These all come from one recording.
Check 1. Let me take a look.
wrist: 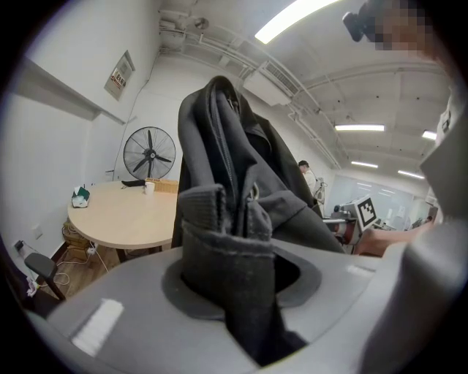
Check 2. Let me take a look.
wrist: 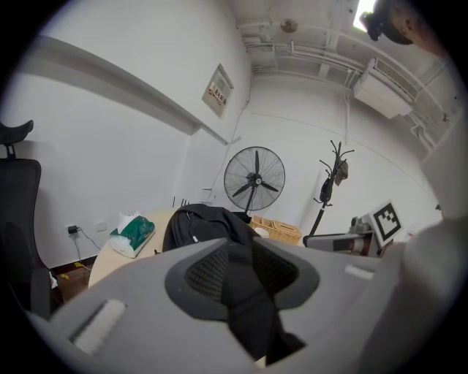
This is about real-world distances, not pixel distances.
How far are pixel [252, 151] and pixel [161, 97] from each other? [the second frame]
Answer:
approx 101cm
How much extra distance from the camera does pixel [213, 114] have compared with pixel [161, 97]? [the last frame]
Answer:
Roughly 55cm farther from the camera.
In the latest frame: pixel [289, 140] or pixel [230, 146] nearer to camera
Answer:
Pixel [289, 140], I think.
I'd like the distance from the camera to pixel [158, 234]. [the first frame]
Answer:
40cm.
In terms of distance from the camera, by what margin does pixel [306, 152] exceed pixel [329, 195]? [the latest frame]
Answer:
Around 46cm, I think.
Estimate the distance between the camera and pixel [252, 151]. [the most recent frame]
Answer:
119cm, roughly.
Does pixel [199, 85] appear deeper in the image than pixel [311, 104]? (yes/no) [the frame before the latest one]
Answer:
No.
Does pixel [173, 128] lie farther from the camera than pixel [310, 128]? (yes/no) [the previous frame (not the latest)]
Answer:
No.
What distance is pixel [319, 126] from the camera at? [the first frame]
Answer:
Around 280cm.
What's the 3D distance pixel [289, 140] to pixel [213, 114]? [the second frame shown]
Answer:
They're about 116cm apart.
